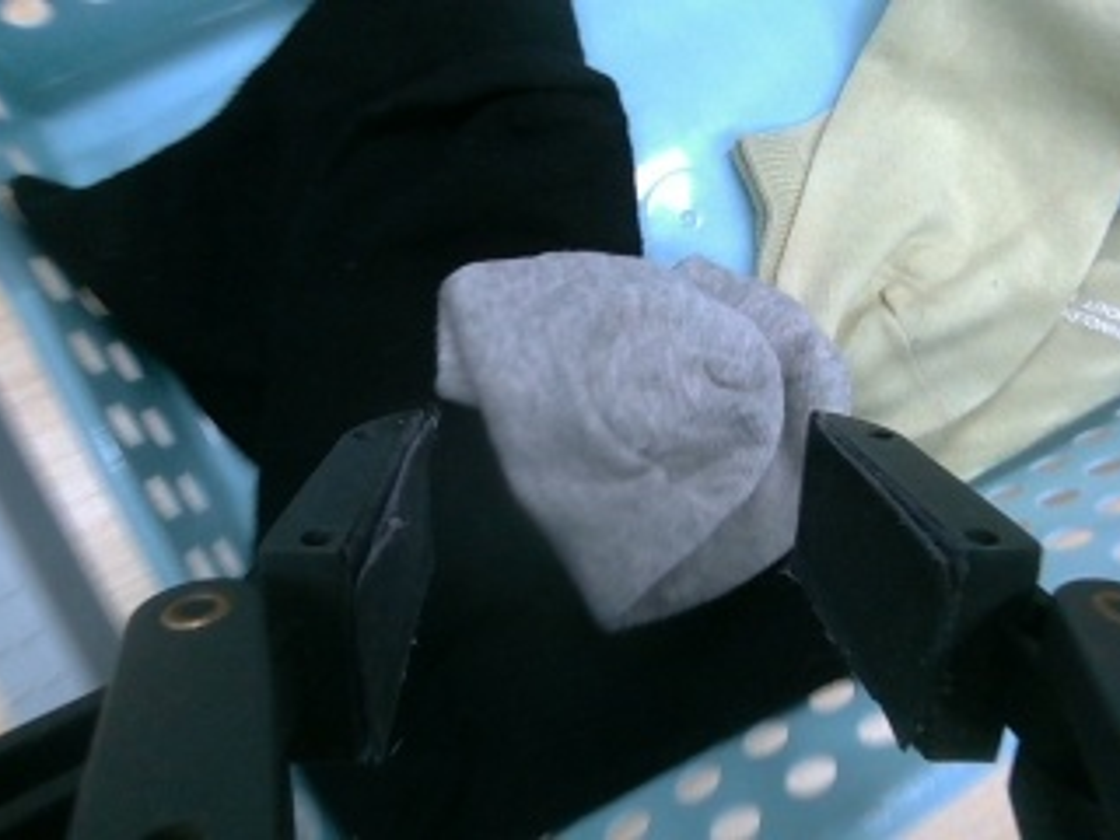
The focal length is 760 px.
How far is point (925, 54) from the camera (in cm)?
20.0
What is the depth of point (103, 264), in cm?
13.6
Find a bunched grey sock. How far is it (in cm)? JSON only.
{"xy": [642, 421], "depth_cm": 15.2}
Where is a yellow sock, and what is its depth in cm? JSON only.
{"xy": [1030, 229], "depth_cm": 19.8}
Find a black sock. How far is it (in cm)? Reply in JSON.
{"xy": [379, 229], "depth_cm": 16.8}
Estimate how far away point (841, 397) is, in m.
0.178
